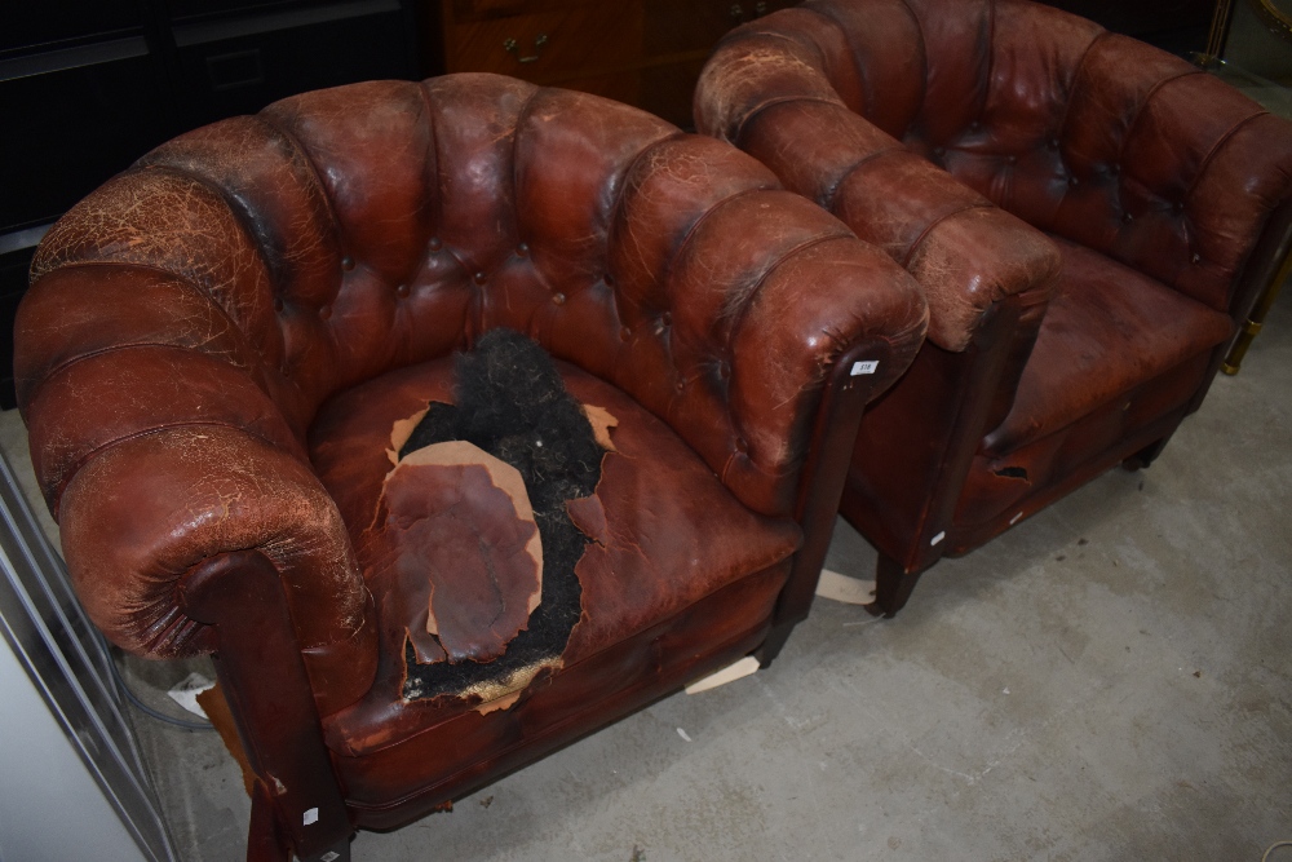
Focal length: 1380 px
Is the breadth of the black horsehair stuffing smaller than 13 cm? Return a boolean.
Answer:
false
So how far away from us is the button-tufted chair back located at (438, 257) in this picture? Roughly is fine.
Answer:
162 cm
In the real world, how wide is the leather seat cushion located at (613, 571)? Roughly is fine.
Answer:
48 cm
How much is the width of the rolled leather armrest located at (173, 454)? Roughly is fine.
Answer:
23 cm
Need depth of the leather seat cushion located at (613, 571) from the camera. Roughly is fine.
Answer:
146 cm
